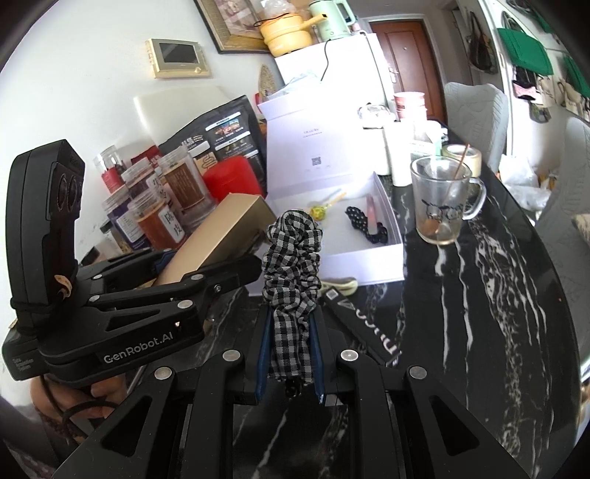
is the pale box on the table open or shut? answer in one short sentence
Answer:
the box is open, with its lid standing up.
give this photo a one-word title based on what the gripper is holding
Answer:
scrunchie
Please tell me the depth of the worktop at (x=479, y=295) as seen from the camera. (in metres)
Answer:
approximately 0.200 m
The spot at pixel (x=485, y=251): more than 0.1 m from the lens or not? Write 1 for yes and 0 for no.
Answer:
1
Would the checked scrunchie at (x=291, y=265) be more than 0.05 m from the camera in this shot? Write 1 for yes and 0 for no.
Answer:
1
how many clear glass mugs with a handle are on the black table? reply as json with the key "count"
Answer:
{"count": 1}
